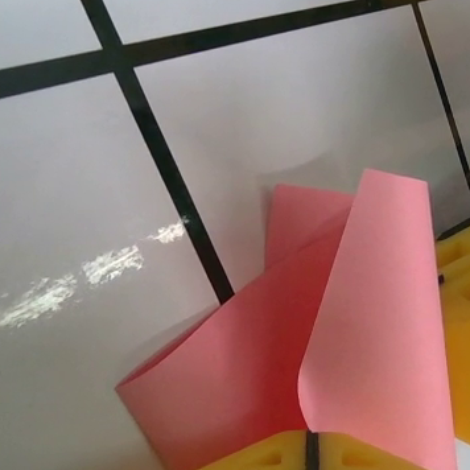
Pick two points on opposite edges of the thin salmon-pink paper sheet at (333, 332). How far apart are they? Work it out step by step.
Actual size ≈ 5.0 cm
Endpoints: (165, 349), (441, 322)
Apparent size = √((441 - 165)² + (349 - 322)²) = 277 px
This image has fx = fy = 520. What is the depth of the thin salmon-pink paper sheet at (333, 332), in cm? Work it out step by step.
Depth = focal length × actual size / apparent size = 520 × 5.0 / 277 = 9.4 cm
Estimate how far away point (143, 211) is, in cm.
9.0
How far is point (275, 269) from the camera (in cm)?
10.6
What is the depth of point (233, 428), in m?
0.093
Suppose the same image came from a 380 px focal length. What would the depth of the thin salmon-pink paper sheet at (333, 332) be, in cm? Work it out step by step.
Depth = focal length × actual size / apparent size = 380 × 5.0 / 277 = 6.9 cm
